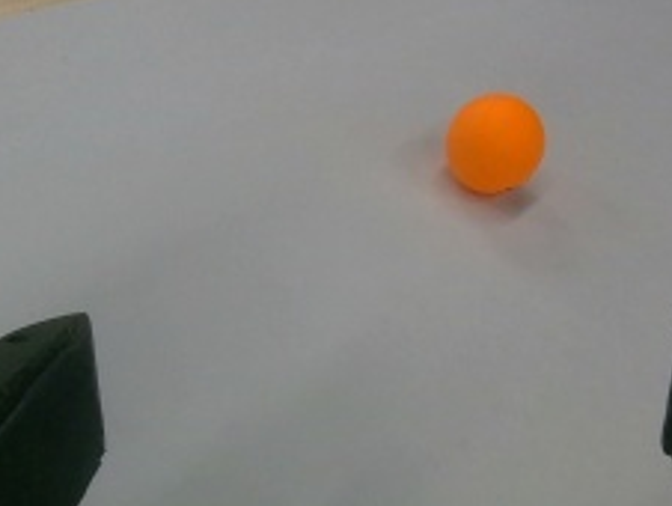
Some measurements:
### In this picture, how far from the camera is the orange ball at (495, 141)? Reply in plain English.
25.2 centimetres, roughly.

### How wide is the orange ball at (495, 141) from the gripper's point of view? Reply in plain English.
Just about 3.8 centimetres.

